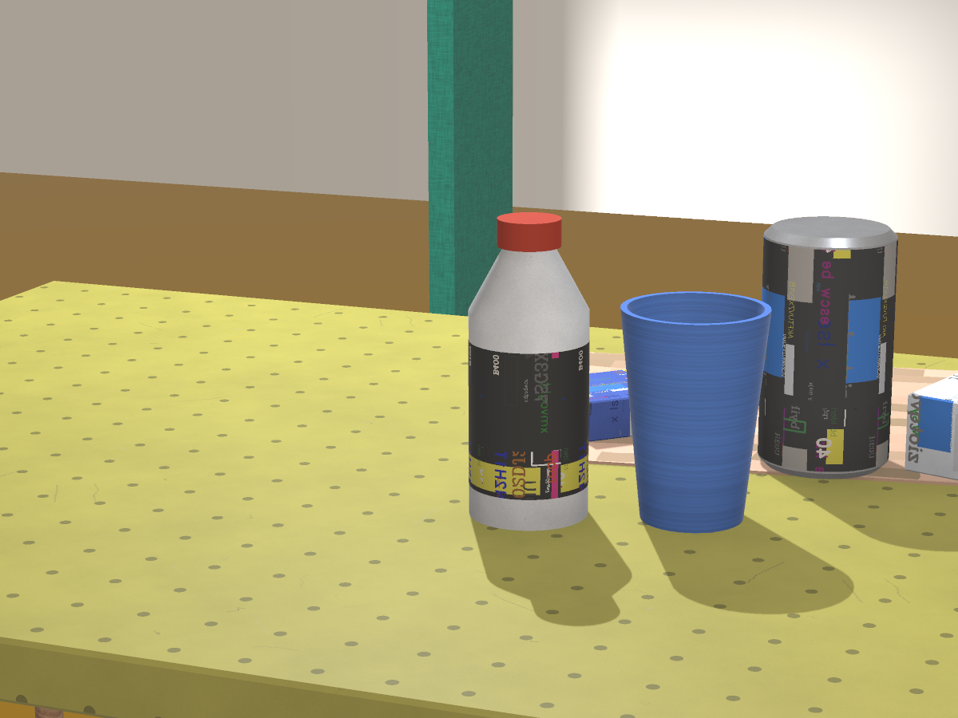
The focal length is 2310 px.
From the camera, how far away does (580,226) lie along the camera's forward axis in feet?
19.159

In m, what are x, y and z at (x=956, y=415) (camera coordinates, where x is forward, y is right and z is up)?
(1.139, 0.235, -0.028)

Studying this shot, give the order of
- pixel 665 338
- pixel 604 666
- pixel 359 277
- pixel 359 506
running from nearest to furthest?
pixel 604 666 → pixel 665 338 → pixel 359 506 → pixel 359 277

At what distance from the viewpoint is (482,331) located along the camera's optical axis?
1064 mm

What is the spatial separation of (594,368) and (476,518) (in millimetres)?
293

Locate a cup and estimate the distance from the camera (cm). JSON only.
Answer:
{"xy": [694, 404], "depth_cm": 105.1}

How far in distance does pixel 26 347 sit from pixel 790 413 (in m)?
0.519

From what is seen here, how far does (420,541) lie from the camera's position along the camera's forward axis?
3.485 feet

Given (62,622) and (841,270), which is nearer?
(62,622)

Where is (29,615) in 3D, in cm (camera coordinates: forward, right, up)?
(96.9, -18.8, -10.8)

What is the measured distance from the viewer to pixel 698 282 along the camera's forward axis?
519.1 cm

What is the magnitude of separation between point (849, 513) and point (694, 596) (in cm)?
14.2

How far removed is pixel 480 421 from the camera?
3.529 feet

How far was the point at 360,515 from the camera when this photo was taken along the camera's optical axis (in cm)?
109.9

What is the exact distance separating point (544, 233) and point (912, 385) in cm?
35.3

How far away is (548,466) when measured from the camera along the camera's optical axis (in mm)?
1070

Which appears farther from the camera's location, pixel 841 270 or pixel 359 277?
pixel 359 277

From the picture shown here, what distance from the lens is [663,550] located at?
104.8 cm
